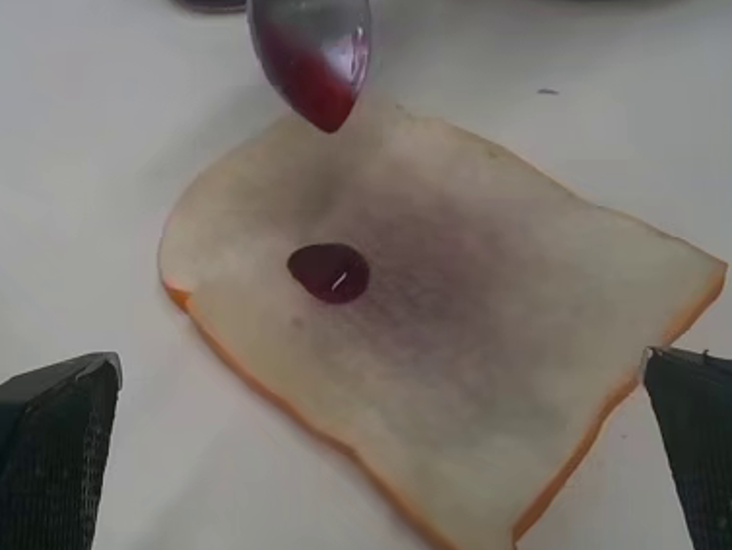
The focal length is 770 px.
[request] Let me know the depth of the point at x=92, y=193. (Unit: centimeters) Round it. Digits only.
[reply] 25
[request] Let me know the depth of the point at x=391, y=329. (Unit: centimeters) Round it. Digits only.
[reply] 19
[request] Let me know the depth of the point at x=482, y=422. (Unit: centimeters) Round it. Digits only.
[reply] 18
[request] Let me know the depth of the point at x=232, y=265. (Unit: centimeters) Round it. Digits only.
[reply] 21
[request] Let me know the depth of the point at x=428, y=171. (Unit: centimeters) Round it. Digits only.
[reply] 23
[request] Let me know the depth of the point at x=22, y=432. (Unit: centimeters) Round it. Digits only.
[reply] 7
